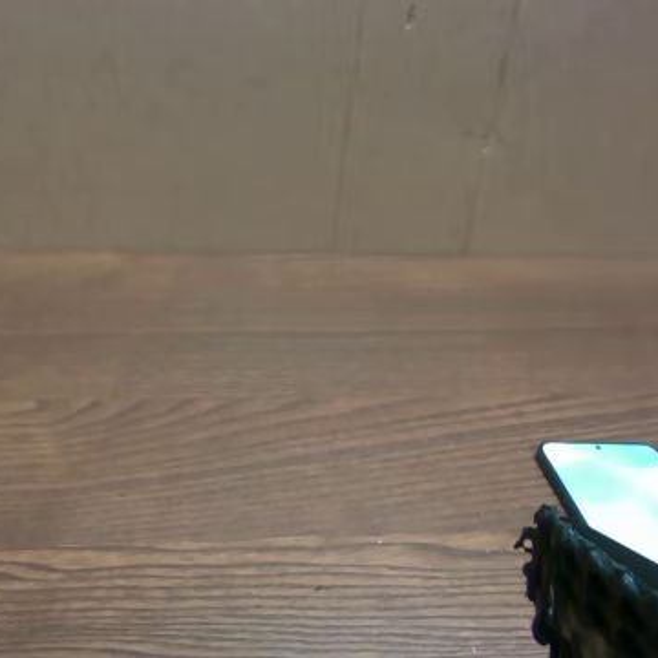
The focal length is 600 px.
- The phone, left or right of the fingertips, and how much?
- Laterally, the phone lies away from the gripper tips by 8.2 inches right.
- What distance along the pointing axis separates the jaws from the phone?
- In the gripper's forward direction, the gap from the tips to the phone measures 7.3 inches.
